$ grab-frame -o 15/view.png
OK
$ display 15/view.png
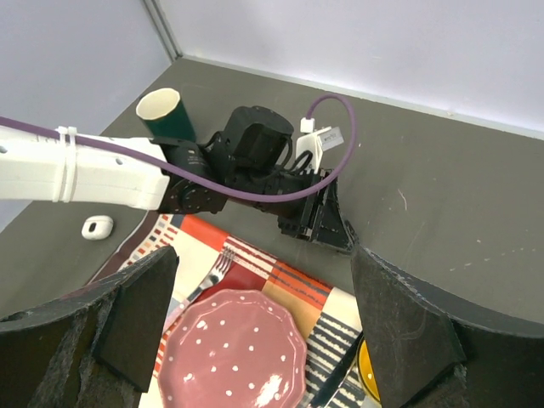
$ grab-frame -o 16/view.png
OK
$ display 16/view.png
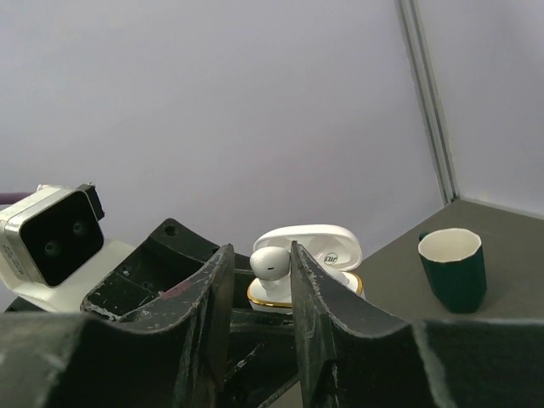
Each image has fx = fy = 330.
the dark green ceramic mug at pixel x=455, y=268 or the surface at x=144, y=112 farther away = The surface at x=144, y=112.
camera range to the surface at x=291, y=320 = 146 millimetres.
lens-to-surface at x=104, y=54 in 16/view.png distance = 520 millimetres.
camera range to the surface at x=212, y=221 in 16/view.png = 646 millimetres.
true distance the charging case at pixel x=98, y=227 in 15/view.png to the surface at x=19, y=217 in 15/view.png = 224 millimetres.
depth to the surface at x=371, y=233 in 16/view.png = 784 millimetres.
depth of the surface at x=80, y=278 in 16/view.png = 182 millimetres.
